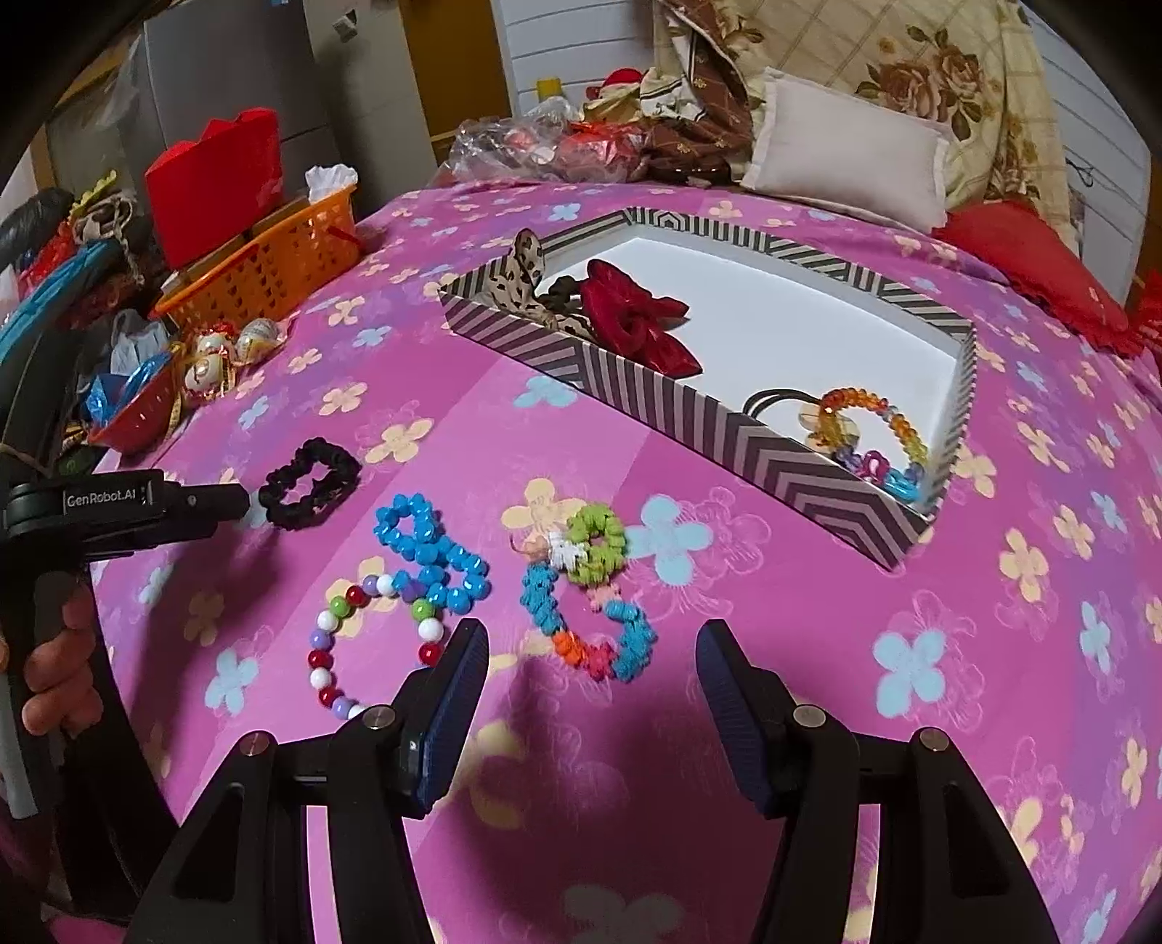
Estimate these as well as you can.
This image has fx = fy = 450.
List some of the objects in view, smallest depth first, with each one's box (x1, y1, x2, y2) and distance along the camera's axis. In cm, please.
- colorful beaded bracelet: [520, 561, 657, 682], 14.5 cm
- striped shallow box: [442, 207, 976, 569], 14.9 cm
- colorful beaded bracelet: [818, 388, 928, 472], 18.8 cm
- blue beaded bracelet: [373, 492, 491, 619], 19.9 cm
- black scrunchie: [258, 438, 361, 530], 21.5 cm
- black hair tie: [743, 388, 820, 420], 22.1 cm
- red bow scrunchie: [580, 259, 702, 379], 22.4 cm
- orange plastic basket: [153, 185, 360, 331], 39.2 cm
- clear plastic bag: [432, 97, 644, 187], 71.2 cm

